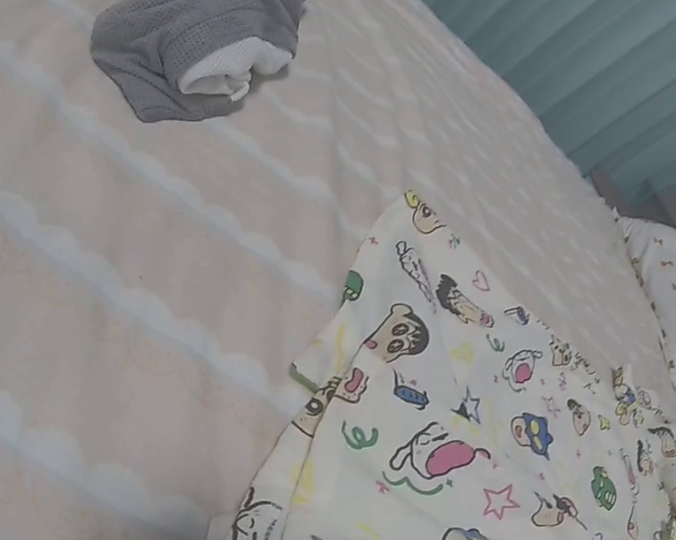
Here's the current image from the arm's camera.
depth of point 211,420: 7.1in
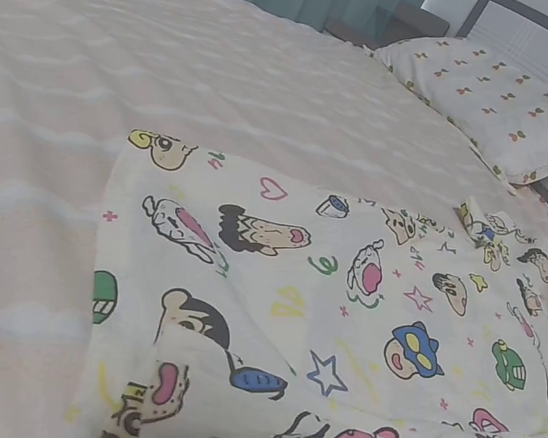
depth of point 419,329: 9.3in
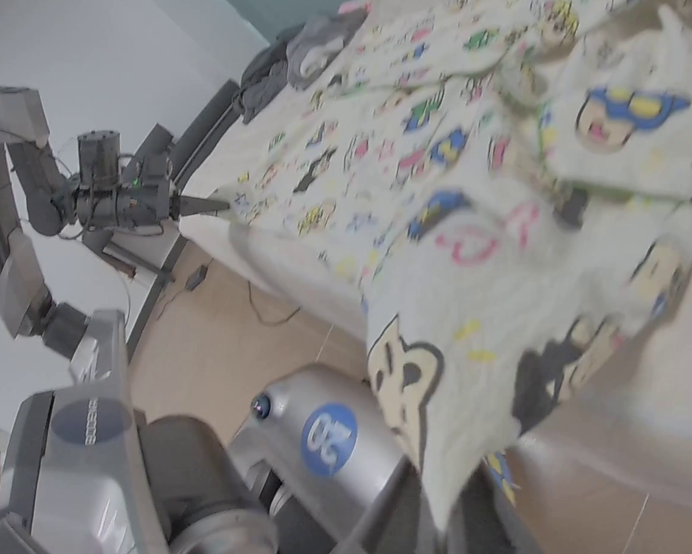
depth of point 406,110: 10.8in
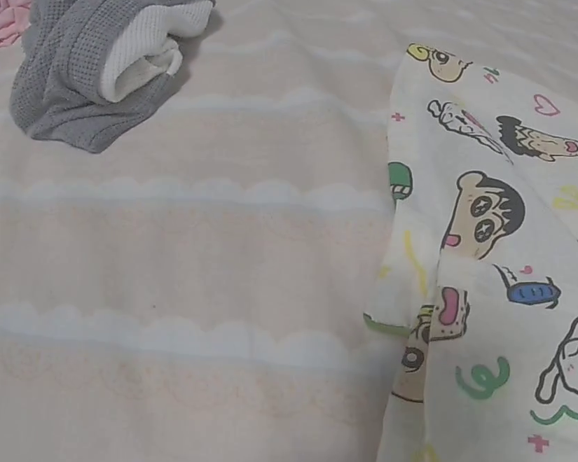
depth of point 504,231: 5.3in
